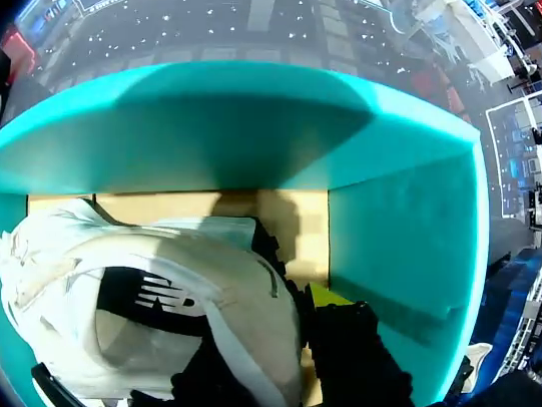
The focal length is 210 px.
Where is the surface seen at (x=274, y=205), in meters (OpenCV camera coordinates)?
(0.002, 0.001, 0.168)

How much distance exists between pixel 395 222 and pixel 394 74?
9.54 inches

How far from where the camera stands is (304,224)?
0.563 ft

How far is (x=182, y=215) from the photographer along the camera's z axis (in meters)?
0.16

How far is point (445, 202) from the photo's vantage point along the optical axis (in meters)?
0.06

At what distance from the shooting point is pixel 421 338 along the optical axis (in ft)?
0.21

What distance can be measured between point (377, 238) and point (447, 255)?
0.165ft

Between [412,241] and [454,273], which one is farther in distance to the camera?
[412,241]

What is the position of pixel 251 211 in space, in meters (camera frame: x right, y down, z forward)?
(-0.015, 0.006, 0.165)

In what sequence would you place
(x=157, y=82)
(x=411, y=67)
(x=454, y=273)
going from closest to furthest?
1. (x=157, y=82)
2. (x=454, y=273)
3. (x=411, y=67)

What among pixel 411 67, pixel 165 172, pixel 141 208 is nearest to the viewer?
pixel 165 172

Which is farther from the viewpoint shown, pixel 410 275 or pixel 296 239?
pixel 296 239

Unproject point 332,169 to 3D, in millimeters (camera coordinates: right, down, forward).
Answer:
(29, -16, 98)

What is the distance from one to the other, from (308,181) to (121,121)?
109 mm

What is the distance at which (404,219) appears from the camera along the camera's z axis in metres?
0.09

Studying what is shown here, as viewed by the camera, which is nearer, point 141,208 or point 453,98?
point 141,208

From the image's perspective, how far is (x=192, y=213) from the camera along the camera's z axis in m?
0.16

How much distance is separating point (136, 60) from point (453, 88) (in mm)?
498

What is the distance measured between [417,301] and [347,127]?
8.2cm

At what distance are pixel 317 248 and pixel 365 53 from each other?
9.87 inches

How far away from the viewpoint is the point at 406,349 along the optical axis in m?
0.07

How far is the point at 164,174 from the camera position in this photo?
0.10m

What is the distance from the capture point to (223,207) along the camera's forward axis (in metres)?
0.16
